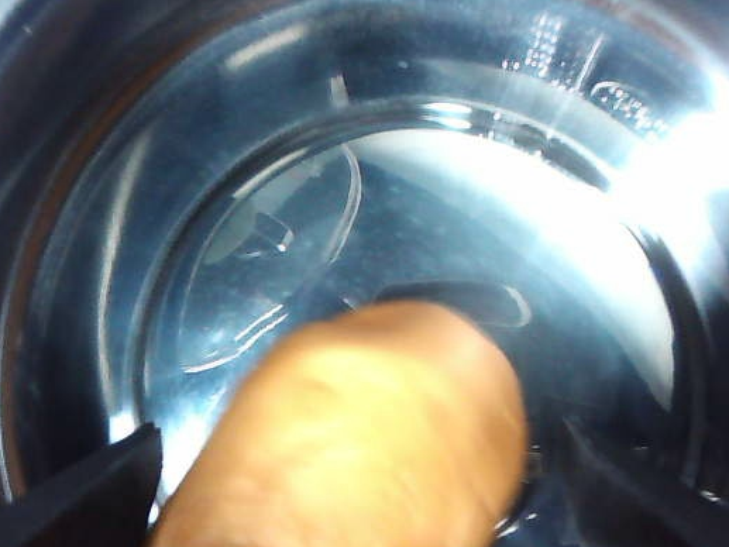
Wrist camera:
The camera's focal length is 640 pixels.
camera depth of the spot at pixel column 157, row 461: 121 millimeters
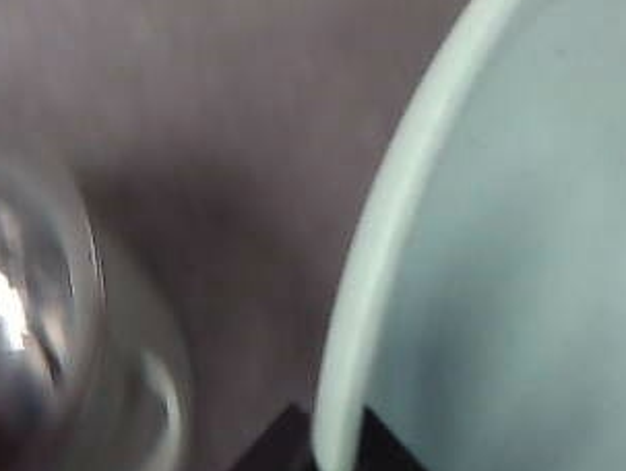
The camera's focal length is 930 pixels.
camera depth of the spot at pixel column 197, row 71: 607 millimeters
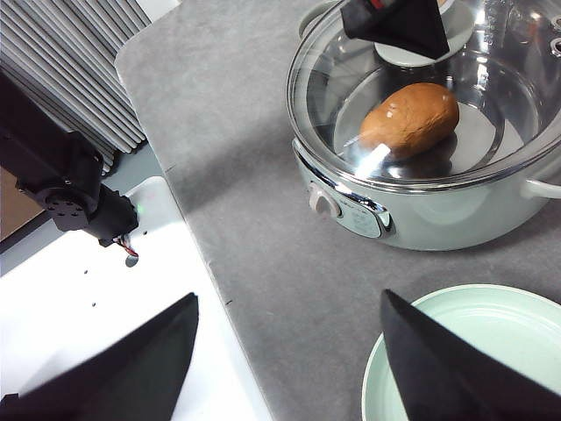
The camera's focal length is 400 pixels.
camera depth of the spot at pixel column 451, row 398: 80 millimeters
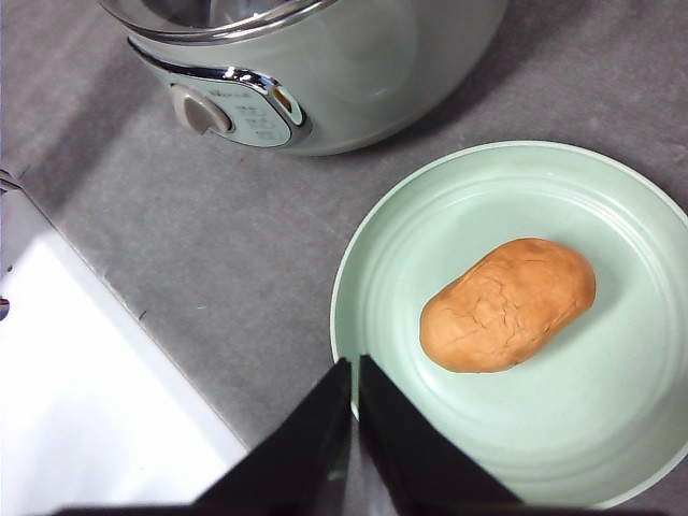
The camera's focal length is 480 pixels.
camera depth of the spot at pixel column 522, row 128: 312 millimeters
